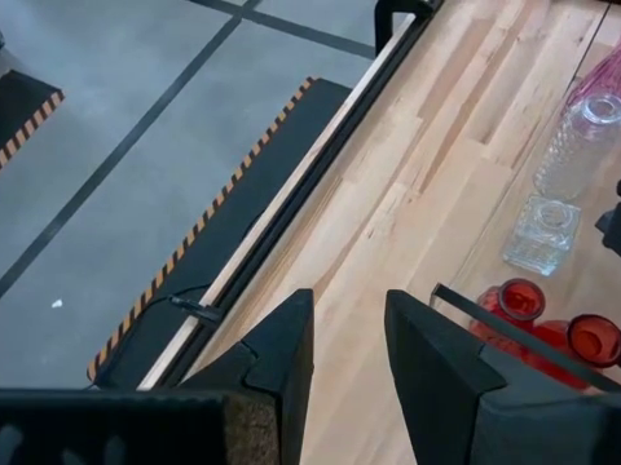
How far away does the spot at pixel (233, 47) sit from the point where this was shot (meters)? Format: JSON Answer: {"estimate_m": 2.085}
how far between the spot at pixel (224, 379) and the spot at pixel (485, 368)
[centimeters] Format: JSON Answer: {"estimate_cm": 4.0}
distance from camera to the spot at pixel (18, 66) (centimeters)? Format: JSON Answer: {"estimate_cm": 236.6}
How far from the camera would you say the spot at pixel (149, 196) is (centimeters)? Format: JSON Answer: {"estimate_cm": 177.7}
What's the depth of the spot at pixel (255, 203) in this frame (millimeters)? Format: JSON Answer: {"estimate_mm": 1650}
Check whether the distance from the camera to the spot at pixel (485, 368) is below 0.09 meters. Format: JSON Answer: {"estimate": true}
